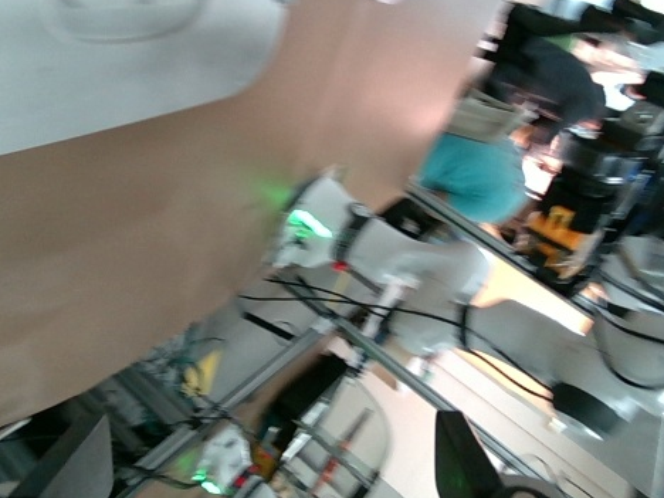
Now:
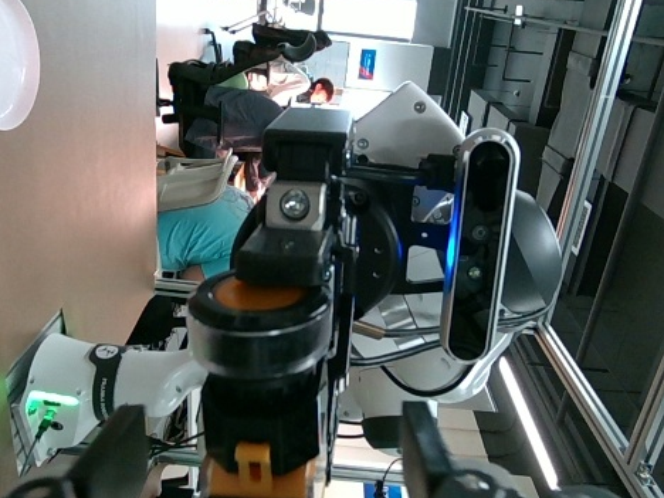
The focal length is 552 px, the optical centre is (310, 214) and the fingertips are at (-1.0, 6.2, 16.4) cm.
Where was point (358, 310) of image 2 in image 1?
[631, 228]
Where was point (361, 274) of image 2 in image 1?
[656, 198]
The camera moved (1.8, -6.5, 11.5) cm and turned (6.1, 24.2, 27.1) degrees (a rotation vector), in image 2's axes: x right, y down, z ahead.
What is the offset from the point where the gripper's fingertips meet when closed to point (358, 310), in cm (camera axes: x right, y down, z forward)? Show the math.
Same point in image 1: (631, 228)
Lens distortion: small
With the camera's turn undone = (631, 228) rotated by (-6.1, -24.2, -27.1) degrees = (363, 202)
Shift in y = 202 − 310 = -108 px
Pixels from centre = 202 − 214 = -12 px
Depth = (focal length × move down − pixels from centre × move ahead) / shift = (552 × (-6.5) − (-12) × 11.5) / (-108) = (-3588 − (-138)) / (-108) = -3450 / (-108) = 31.9 cm
Right of the camera = (x − centre x) × depth / focal length = (358 − 310) × 31.9 / 552 = 2.8 cm
Down from the camera = (y − centre y) × depth / focal length = (310 − 214) × 31.9 / 552 = 5.5 cm
Offset = (right, down, depth) − fingertips = (2.8, 5.5, 31.9) − (-1.0, 6.2, 16.4) = (3.8, -0.7, 15.5) cm
Between the fingers? no
